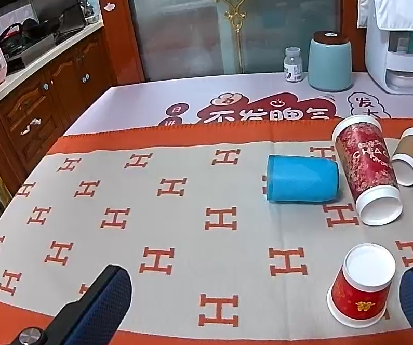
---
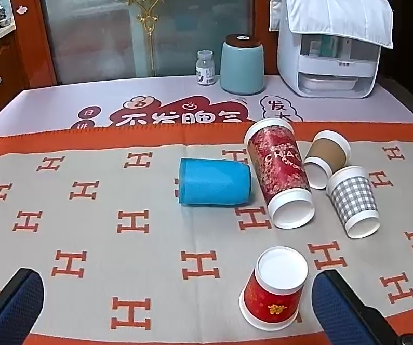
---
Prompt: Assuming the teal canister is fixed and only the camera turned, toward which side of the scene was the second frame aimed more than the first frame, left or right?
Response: right

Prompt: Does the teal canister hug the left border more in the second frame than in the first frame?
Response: yes

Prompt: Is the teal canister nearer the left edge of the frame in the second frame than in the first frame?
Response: yes

